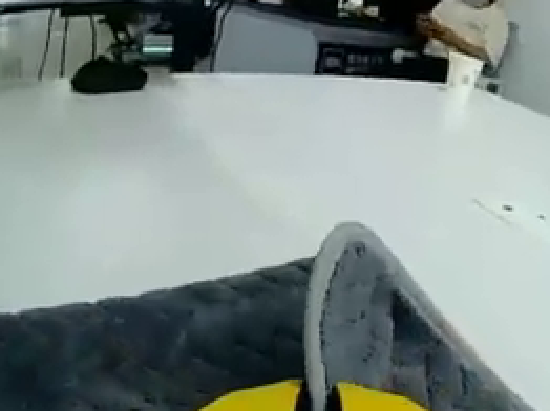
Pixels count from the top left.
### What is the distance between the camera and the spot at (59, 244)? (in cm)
23.8 cm

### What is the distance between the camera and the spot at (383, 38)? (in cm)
222.1 cm

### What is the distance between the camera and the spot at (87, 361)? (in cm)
15.6 cm

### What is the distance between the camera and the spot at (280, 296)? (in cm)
21.0 cm

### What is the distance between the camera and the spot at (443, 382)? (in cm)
17.0 cm

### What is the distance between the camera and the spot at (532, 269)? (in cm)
27.6 cm

